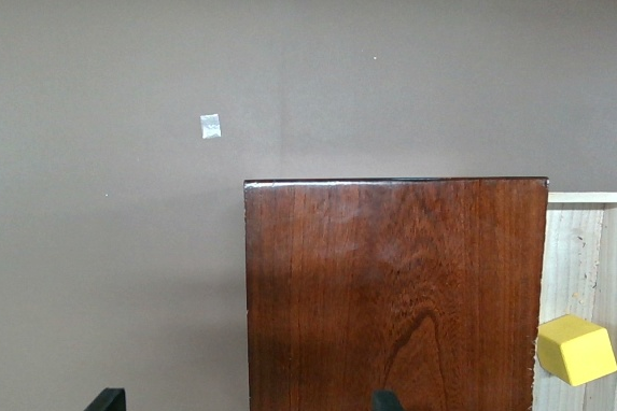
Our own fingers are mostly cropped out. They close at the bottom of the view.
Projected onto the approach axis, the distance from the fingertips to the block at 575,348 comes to 24.4 centimeters.
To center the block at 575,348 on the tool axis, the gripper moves 30.8 centimeters to the right and 6.1 centimeters down.
